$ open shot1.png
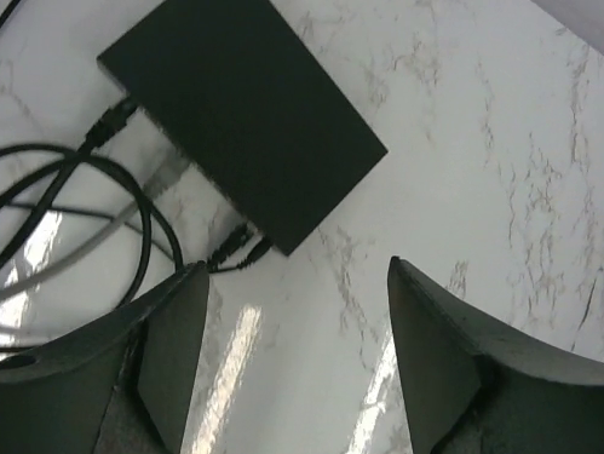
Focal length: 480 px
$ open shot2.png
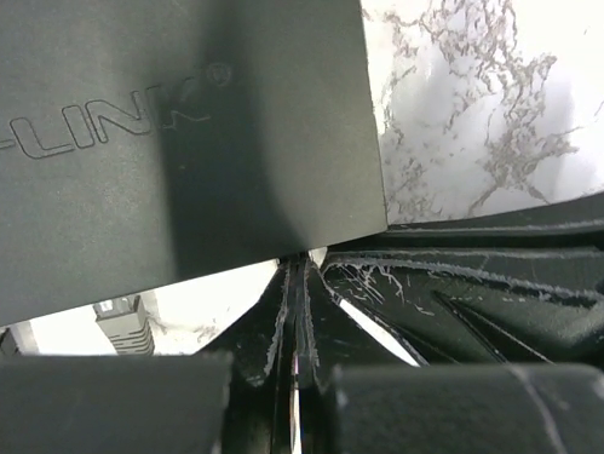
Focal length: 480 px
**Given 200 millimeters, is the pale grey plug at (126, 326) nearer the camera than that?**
yes

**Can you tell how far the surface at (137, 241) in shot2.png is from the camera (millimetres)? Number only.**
127

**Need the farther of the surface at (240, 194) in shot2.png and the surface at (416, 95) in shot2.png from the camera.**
surface at (416, 95) in shot2.png

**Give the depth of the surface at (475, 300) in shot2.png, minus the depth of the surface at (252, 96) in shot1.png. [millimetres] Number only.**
-150

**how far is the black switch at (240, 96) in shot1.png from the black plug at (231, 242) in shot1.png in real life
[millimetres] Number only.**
89

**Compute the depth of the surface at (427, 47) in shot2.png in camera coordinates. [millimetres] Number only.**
139

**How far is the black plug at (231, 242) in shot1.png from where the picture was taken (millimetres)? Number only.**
297

